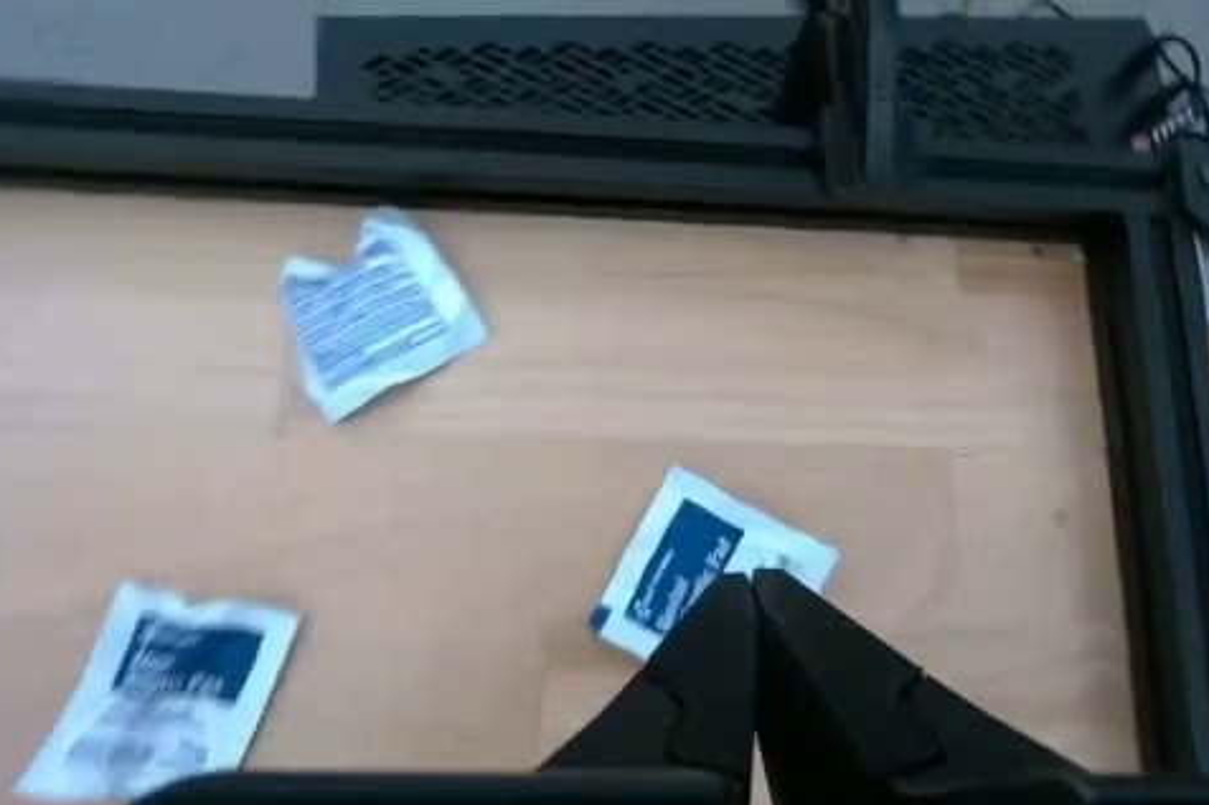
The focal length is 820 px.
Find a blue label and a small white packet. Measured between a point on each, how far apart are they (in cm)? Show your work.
Blue label: at (181, 661), depth ≈ 19.3 cm
Small white packet: at (163, 712), depth ≈ 19.0 cm
Gap in the image plane ≈ 1.1 cm
Depth gap = 19.3 - 19.0 = 0.3 cm
Distance = sqrt(gap in the image plane^2 + depth gap^2) = sqrt(1.1^2 + 0.3^2) = 1.1 cm
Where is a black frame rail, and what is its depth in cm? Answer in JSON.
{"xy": [943, 85], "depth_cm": 26.1}
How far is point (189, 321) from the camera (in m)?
0.212
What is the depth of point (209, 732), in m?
0.190
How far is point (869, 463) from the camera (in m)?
0.221
